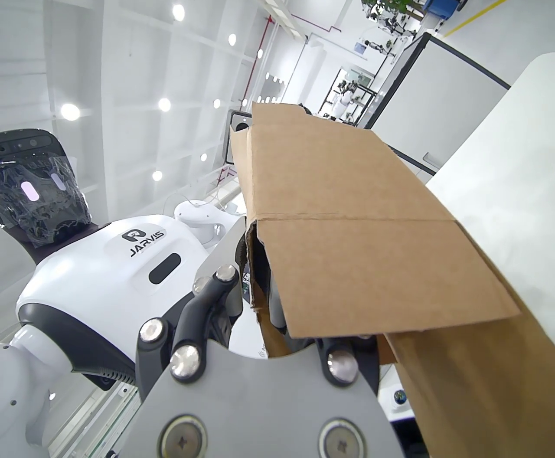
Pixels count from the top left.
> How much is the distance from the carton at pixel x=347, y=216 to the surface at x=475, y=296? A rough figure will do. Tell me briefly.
Going straight from the carton at pixel x=347, y=216 to the surface at x=475, y=296 covers 0.05 metres.
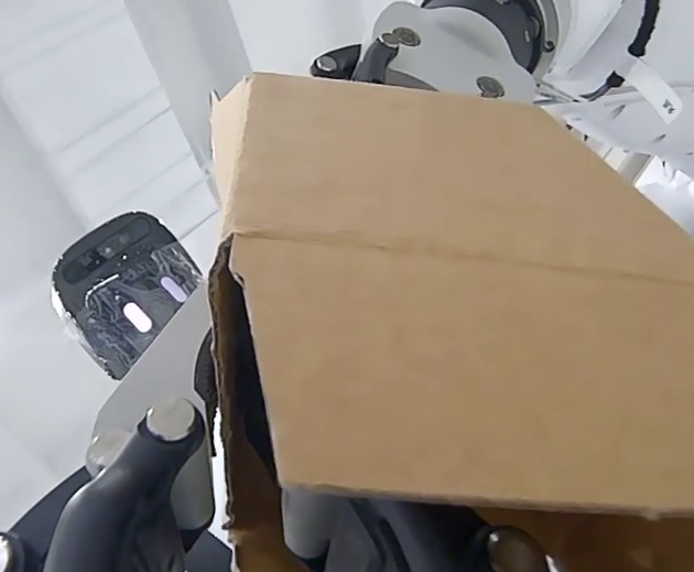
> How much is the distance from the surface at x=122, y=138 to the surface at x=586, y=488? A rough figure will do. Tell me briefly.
Going straight from the surface at x=122, y=138 to the surface at x=586, y=488 covers 3.67 metres.
